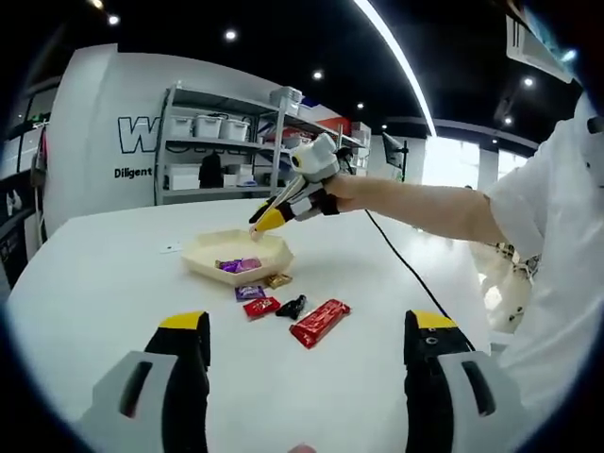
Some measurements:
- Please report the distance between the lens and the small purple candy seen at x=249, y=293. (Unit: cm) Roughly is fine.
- 26 centimeters
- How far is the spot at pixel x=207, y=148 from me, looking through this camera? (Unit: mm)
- 2369 millimeters
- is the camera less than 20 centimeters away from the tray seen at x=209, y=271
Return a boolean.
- false
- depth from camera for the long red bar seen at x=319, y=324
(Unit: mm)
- 214 millimeters
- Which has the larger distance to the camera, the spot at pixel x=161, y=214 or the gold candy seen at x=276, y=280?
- the spot at pixel x=161, y=214
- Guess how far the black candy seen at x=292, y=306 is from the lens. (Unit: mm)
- 246 millimeters
